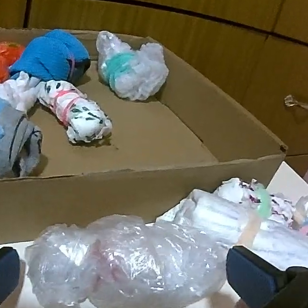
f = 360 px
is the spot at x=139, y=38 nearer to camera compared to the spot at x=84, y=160 No
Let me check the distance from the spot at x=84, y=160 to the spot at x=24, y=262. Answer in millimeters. 88 millimetres
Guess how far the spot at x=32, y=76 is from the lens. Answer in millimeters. 243 millimetres
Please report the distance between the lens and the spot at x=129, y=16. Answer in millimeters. 334 millimetres
